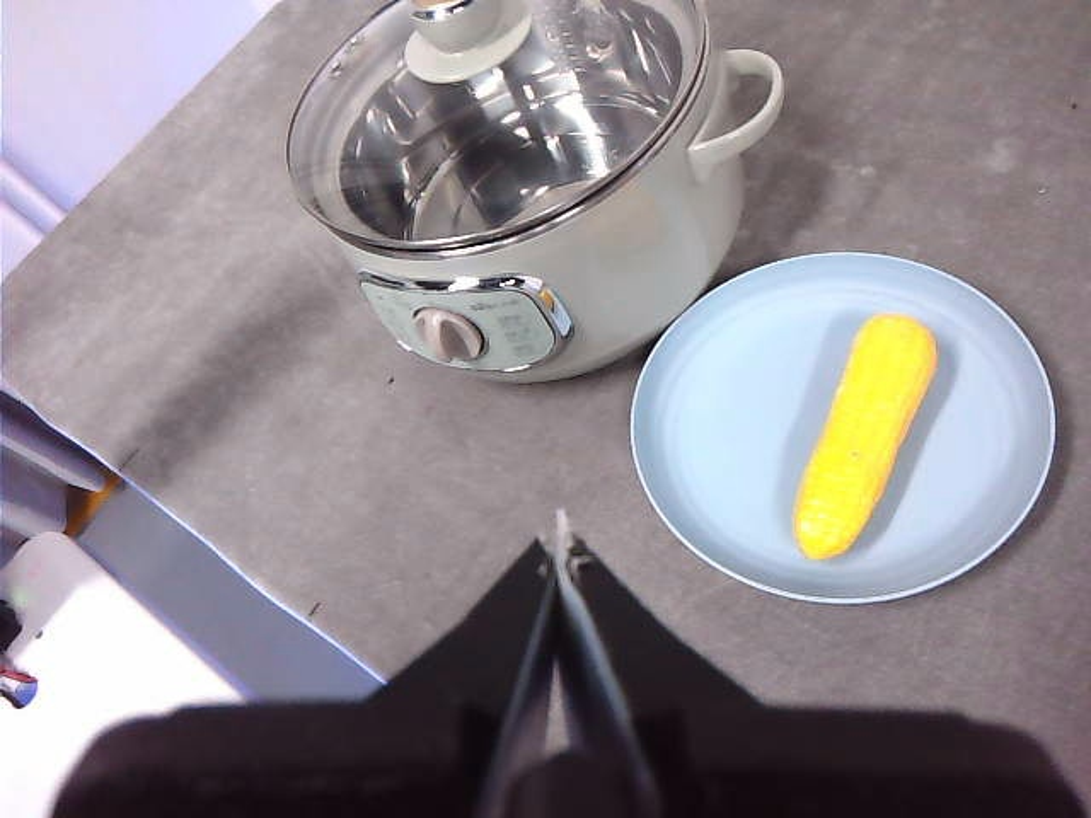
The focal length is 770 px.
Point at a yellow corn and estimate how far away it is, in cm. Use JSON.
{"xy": [892, 358], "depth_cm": 37.1}
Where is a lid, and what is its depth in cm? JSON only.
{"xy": [440, 135], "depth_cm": 49.0}
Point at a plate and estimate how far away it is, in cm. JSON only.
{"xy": [737, 384], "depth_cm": 42.9}
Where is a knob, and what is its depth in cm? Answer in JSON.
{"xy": [449, 333], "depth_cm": 40.0}
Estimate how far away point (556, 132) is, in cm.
50.6
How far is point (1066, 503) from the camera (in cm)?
35.1
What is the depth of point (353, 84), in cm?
46.1
